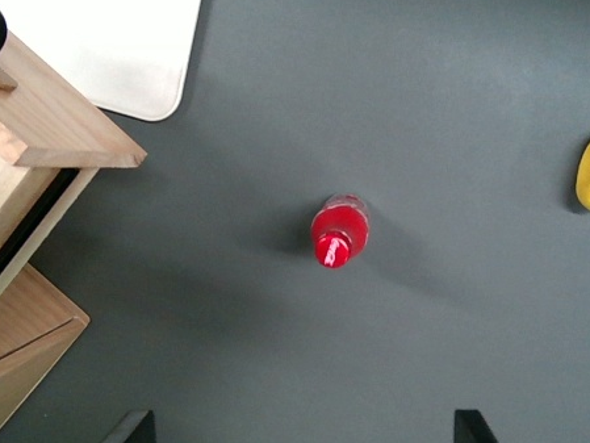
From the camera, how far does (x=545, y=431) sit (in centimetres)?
57.5

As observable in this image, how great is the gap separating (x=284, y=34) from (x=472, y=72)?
20.3cm

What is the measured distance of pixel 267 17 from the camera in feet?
1.810

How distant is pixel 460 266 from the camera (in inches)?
22.06

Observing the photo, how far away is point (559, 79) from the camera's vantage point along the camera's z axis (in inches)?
20.25

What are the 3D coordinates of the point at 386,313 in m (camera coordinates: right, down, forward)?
(0.108, 0.108, 0.583)

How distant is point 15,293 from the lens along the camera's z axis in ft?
1.919

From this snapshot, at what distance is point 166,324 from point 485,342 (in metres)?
0.384

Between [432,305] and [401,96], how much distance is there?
237 mm

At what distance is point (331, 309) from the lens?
0.593m

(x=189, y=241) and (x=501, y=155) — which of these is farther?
(x=189, y=241)

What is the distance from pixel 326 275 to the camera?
0.587m

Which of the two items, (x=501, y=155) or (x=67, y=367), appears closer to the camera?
(x=501, y=155)

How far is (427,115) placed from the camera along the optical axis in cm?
54.1

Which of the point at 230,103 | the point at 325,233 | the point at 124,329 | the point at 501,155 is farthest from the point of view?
the point at 124,329

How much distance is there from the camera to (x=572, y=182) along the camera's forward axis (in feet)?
1.729

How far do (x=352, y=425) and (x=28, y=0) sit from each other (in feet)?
2.022

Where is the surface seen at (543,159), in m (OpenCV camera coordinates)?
(0.267, -0.066, 0.529)

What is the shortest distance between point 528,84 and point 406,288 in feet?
0.838

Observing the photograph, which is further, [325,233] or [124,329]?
[124,329]

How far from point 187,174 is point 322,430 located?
1.160 feet

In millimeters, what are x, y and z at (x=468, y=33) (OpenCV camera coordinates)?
(180, -195, 522)

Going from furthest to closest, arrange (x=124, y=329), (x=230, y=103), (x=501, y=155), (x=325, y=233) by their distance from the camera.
(x=124, y=329), (x=230, y=103), (x=501, y=155), (x=325, y=233)
